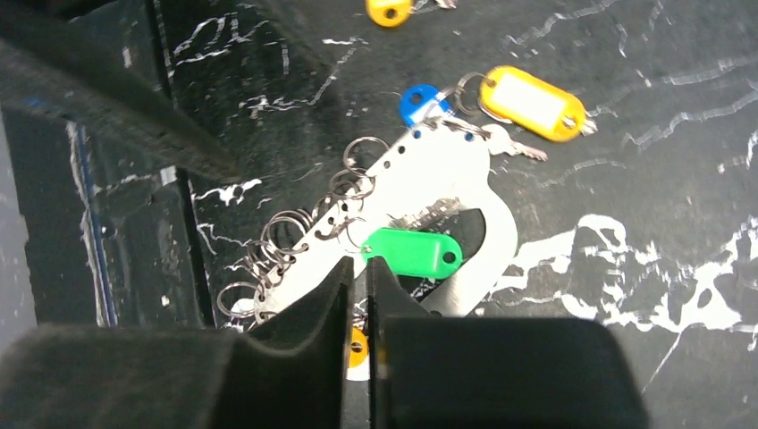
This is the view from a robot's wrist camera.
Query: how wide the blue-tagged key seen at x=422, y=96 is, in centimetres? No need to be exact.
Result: 2
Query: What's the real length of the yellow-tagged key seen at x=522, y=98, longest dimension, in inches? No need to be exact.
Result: 2
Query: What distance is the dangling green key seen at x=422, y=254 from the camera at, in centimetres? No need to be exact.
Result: 19
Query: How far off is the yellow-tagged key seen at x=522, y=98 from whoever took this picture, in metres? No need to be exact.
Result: 0.18
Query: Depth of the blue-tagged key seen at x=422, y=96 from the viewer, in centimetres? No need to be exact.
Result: 19
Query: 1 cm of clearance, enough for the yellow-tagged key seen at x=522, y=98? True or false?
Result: False.
